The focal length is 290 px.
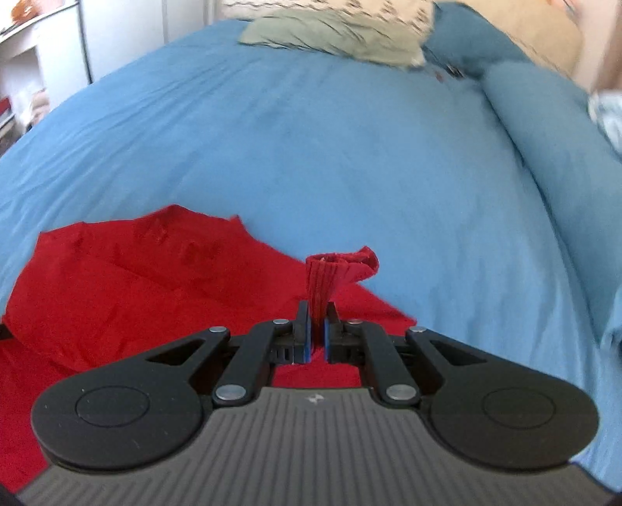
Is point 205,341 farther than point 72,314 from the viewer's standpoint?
No

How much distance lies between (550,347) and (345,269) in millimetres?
322

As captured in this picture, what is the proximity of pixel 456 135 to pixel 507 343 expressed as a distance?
46.1 centimetres

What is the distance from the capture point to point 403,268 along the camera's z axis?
1.024 ft

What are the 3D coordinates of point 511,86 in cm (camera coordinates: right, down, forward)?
(49.9, -41.9, 54.1)

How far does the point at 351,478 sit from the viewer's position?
36 millimetres

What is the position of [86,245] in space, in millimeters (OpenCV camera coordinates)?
(-271, -4, 263)

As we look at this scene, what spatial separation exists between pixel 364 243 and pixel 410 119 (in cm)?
38.0

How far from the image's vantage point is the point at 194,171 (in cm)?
36.3

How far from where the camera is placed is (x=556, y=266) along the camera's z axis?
0.342m

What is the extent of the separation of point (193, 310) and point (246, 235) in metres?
0.102

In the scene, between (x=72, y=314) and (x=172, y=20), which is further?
(x=172, y=20)

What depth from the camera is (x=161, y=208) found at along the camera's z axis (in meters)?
0.315

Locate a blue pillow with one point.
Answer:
(544, 128)

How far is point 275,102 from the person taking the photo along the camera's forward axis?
1.694 ft

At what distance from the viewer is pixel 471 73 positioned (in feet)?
2.818

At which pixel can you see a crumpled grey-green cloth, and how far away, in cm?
[334, 35], 73.5 cm

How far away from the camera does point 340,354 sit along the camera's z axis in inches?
3.65
